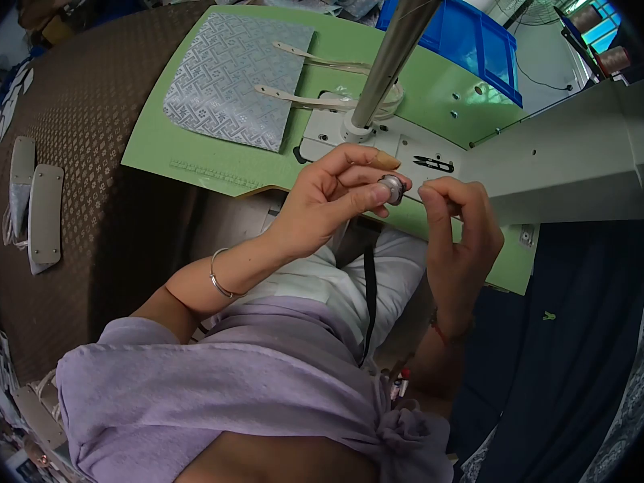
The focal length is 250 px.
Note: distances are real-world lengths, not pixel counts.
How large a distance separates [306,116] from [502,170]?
418 mm

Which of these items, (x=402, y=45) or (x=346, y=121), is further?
(x=346, y=121)

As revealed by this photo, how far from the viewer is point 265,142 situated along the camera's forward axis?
0.452 meters

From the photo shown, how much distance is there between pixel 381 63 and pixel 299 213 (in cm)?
22.0

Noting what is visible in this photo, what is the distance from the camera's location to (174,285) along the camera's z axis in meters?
0.297

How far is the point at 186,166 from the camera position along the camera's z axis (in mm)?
489

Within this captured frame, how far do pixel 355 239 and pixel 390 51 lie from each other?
3.528 feet

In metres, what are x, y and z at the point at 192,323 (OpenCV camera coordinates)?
(-0.179, 0.114, 0.298)

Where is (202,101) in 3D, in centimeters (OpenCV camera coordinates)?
(-22.9, -27.2, 38.4)

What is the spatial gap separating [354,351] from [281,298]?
0.514ft

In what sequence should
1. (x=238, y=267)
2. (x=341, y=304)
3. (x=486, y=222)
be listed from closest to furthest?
(x=486, y=222)
(x=238, y=267)
(x=341, y=304)

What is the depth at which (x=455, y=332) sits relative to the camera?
0.210 m

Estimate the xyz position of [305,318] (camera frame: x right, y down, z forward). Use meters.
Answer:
(-0.026, 0.121, 0.376)

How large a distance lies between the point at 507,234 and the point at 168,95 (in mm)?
871

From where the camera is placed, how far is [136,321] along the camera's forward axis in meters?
0.199

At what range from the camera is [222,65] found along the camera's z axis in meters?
0.382

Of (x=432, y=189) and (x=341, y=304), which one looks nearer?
(x=432, y=189)

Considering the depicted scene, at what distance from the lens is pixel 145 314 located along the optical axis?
0.247m

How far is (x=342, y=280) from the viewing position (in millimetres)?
482

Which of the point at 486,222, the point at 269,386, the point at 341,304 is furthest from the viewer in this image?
the point at 341,304

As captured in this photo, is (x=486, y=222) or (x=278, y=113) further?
(x=278, y=113)

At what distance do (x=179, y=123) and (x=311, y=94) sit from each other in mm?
306

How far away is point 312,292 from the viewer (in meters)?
0.420
